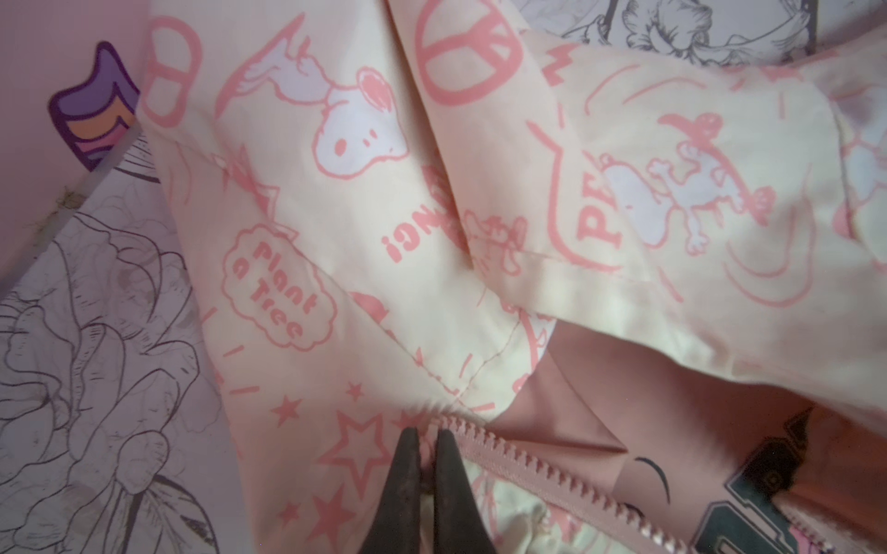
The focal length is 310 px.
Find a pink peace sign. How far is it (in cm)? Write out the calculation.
Pixel: (491, 33)
Opposite edges: (416, 52), (522, 52)
Apparent size = 522 - 416 = 106 px
Real size ≈ 3.0 cm
Distance = focal length × real size / apparent size = 310 × 3.0 / 106 = 8.8 cm
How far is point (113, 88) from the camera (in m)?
0.15
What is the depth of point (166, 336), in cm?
13.0
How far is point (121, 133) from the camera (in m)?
0.16
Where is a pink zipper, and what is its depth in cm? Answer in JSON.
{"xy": [485, 448], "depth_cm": 9.2}
